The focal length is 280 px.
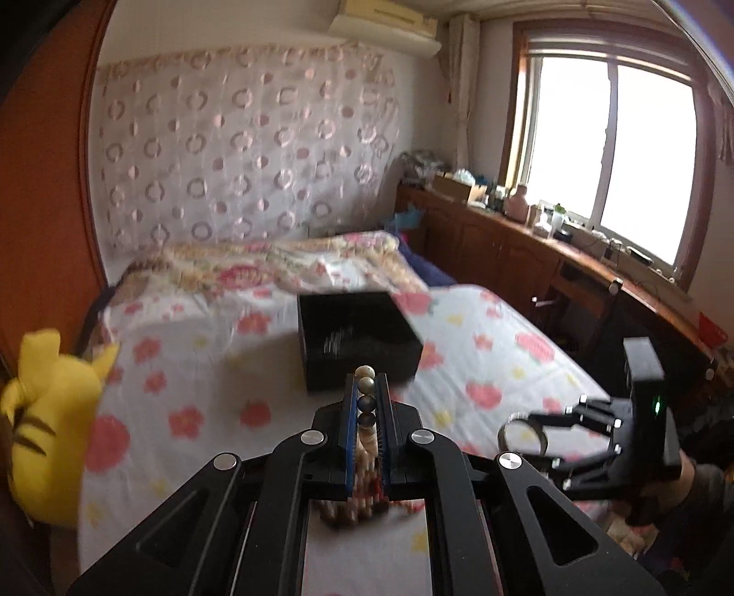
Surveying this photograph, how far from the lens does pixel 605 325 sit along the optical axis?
2.089ft

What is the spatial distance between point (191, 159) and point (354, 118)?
1.22 meters

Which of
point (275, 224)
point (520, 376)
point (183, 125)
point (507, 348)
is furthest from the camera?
point (275, 224)

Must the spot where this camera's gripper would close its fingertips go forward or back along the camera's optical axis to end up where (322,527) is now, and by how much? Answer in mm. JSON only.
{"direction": "forward", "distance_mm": 45}

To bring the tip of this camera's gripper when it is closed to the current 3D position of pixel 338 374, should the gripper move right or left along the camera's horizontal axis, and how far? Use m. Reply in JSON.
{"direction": "left", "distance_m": 0.029}

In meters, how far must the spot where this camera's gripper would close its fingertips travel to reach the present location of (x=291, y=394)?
0.19

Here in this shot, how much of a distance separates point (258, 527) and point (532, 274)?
5.126 feet

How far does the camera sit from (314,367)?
276 mm

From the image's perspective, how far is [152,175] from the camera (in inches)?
52.81

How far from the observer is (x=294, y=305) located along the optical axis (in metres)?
0.44

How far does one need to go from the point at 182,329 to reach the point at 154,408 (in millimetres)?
149

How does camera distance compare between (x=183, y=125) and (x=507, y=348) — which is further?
(x=183, y=125)

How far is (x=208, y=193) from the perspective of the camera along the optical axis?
5.327ft

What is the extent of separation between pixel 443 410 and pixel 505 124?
2.16m

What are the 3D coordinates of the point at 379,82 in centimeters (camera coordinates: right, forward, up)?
(9.8, 164.3, 176.9)

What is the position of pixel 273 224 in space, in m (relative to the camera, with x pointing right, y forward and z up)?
(-0.701, 1.979, 0.661)

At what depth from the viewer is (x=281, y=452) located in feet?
0.22

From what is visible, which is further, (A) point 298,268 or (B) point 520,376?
(A) point 298,268

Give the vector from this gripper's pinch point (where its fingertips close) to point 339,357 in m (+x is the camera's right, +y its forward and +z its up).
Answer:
(-0.026, 0.146, -0.010)

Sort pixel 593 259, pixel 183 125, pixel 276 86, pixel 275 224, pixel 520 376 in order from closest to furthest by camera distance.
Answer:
1. pixel 520 376
2. pixel 593 259
3. pixel 183 125
4. pixel 276 86
5. pixel 275 224

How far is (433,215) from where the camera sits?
1920 mm

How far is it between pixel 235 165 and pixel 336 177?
0.77 meters

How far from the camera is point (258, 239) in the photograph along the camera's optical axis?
6.521 ft

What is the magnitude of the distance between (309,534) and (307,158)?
6.967 ft

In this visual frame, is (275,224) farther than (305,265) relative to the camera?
Yes

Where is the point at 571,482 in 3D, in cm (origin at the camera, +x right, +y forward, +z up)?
(15.7, 14.3, -13.1)

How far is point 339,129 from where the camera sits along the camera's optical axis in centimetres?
176.6
